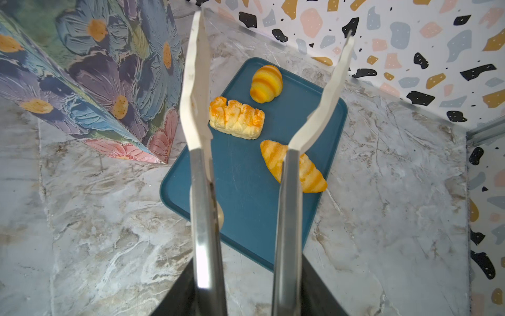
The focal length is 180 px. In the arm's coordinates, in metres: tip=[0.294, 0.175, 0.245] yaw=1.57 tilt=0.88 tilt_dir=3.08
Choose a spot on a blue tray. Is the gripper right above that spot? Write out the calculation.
Blue tray: at (246, 202)
Where the gripper would land: (238, 246)
Error right in the image ≈ 0.013 m
Error up in the image ≈ 0.067 m
Image right, in the arm's axes = (cos(yaw), sin(yaw)) = (cos(1.57), sin(1.57)) = (0.001, 1.000)
Image up, in the arm's axes = (-sin(yaw), cos(yaw)) = (-1.000, 0.001)
Move = error right * image right + error up * image up = 0.013 * (0.001, 1.000) + 0.067 * (-1.000, 0.001) = (-0.067, 0.013) m
Target = tip + move = (0.294, 0.175) + (-0.067, 0.013) = (0.227, 0.188) m
Length of the move = sqrt((-0.067)^2 + 0.013^2) = 0.068 m
Lined up (within 0.02 m)? 0.068 >= 0.02, so no
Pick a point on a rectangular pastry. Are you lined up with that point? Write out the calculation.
Rectangular pastry: at (236, 119)
Where the gripper would land: (238, 246)
Error right in the image ≈ -0.008 m
Error up in the image ≈ 0.200 m
Image right, in the arm's axes = (cos(yaw), sin(yaw)) = (cos(1.57), sin(1.57)) = (0.001, 1.000)
Image up, in the arm's axes = (-sin(yaw), cos(yaw)) = (-1.000, 0.001)
Move = error right * image right + error up * image up = -0.008 * (0.001, 1.000) + 0.200 * (-1.000, 0.001) = (-0.200, -0.008) m
Target = tip + move = (0.294, 0.175) + (-0.200, -0.008) = (0.094, 0.167) m
Length of the move = sqrt((-0.200)^2 + (-0.008)^2) = 0.200 m
Lined up (within 0.02 m)? 0.200 >= 0.02, so no
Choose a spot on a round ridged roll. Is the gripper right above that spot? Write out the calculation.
Round ridged roll: at (266, 83)
Where the gripper would land: (238, 246)
Error right in the image ≈ 0.054 m
Error up in the image ≈ 0.289 m
Image right, in the arm's axes = (cos(yaw), sin(yaw)) = (cos(1.57), sin(1.57)) = (0.001, 1.000)
Image up, in the arm's axes = (-sin(yaw), cos(yaw)) = (-1.000, 0.001)
Move = error right * image right + error up * image up = 0.054 * (0.001, 1.000) + 0.289 * (-1.000, 0.001) = (-0.289, 0.054) m
Target = tip + move = (0.294, 0.175) + (-0.289, 0.054) = (0.005, 0.229) m
Length of the move = sqrt((-0.289)^2 + 0.054^2) = 0.294 m
Lined up (within 0.02 m)? 0.294 >= 0.02, so no
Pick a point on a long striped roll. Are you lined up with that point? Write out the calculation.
Long striped roll: at (311, 175)
Where the gripper would land: (238, 246)
Error right in the image ≈ 0.126 m
Error up in the image ≈ 0.104 m
Image right, in the arm's axes = (cos(yaw), sin(yaw)) = (cos(1.57), sin(1.57)) = (0.001, 1.000)
Image up, in the arm's axes = (-sin(yaw), cos(yaw)) = (-1.000, 0.001)
Move = error right * image right + error up * image up = 0.126 * (0.001, 1.000) + 0.104 * (-1.000, 0.001) = (-0.104, 0.126) m
Target = tip + move = (0.294, 0.175) + (-0.104, 0.126) = (0.190, 0.301) m
Length of the move = sqrt((-0.104)^2 + 0.126^2) = 0.163 m
Lined up (within 0.02 m)? 0.163 >= 0.02, so no
